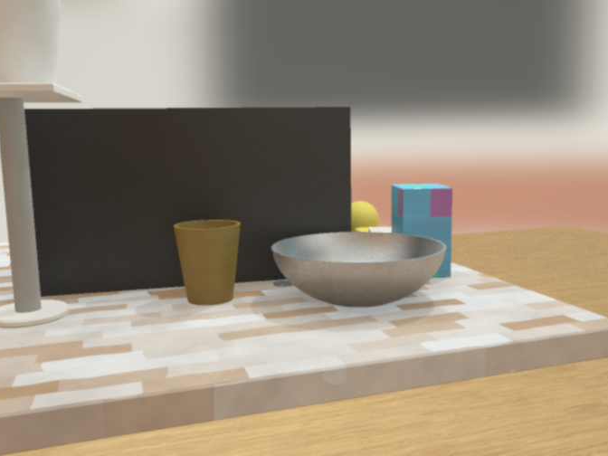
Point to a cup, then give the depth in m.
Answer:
(208, 260), 0.648 m

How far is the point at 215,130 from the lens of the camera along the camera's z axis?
2.399 ft

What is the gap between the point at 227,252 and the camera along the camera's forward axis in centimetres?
65.7

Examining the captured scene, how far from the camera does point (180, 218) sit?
737mm

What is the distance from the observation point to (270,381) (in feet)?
1.515

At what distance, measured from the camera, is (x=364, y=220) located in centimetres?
105.1

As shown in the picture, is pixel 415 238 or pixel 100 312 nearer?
pixel 100 312

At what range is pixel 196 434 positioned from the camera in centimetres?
207.9

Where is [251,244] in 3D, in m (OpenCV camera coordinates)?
(-0.066, 0.021, 0.761)

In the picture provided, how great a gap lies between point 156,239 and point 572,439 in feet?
5.885

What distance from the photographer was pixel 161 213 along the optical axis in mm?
731

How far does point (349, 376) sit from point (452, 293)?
25.3cm

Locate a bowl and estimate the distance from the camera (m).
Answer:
(358, 277), 0.586 m

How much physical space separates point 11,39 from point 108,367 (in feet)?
1.125

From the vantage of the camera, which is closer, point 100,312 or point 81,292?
point 100,312

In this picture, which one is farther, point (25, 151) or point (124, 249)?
point (124, 249)

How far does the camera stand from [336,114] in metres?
0.760

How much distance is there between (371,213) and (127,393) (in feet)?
2.246

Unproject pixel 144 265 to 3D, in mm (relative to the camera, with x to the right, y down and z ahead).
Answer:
(-196, 46, 736)
